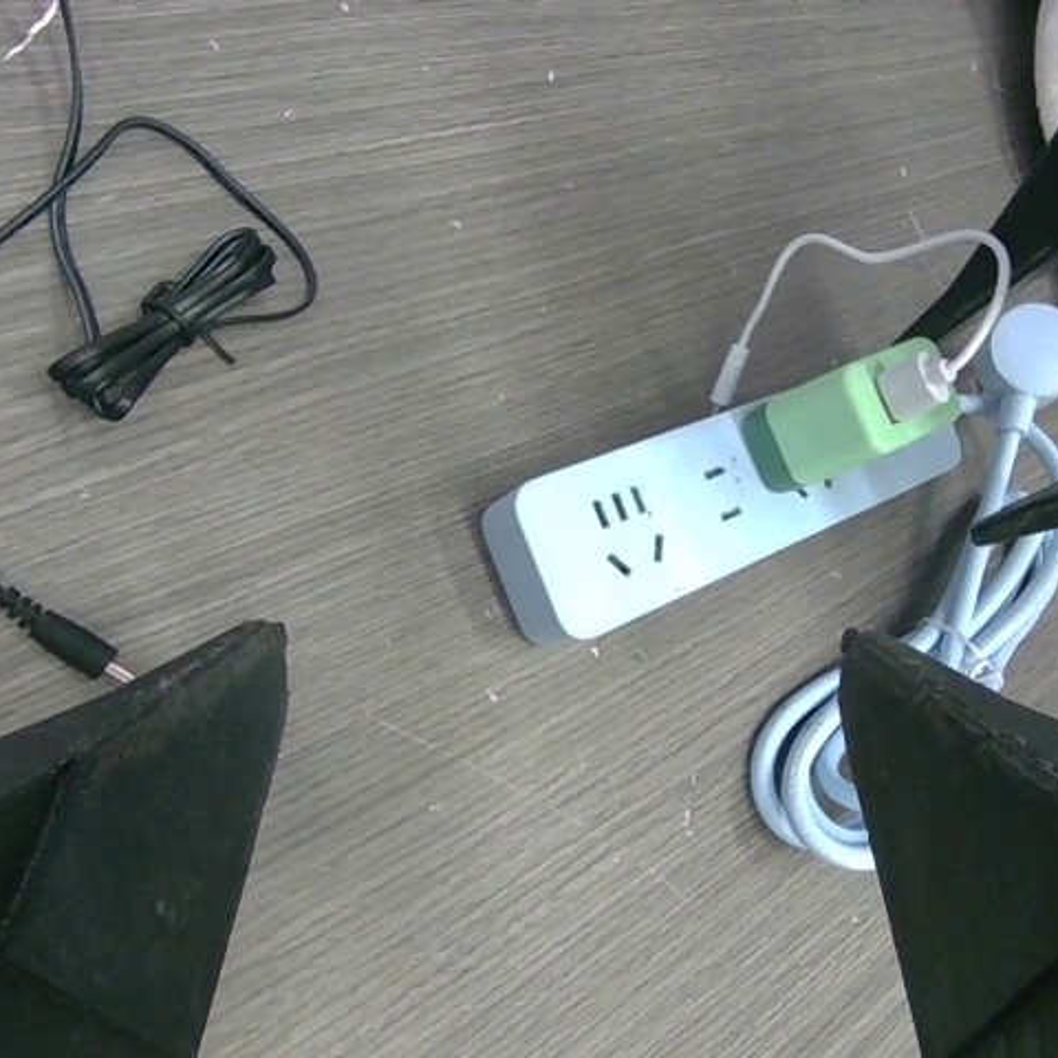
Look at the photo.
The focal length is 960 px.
(1) Compared to the power strip at pixel 651,519, does the green adapter at pixel 827,428 lie to the left or the right in this wrist-camera image?
Solution: right
(2) Is the green adapter at pixel 827,428 more than 1.2 cm wide from edge to edge?
Solution: yes
